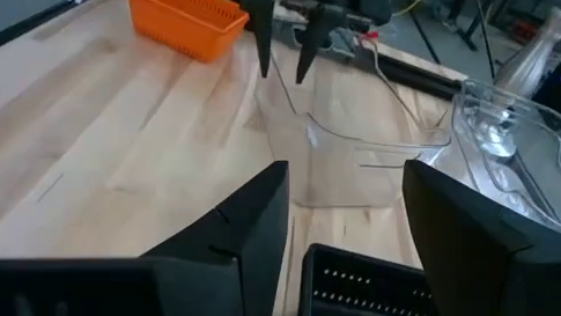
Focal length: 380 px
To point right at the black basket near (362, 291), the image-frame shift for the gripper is down.
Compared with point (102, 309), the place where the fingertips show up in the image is higher.
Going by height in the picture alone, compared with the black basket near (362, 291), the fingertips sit higher.
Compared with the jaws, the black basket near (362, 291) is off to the right.
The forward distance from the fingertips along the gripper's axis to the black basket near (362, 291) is 13 cm.
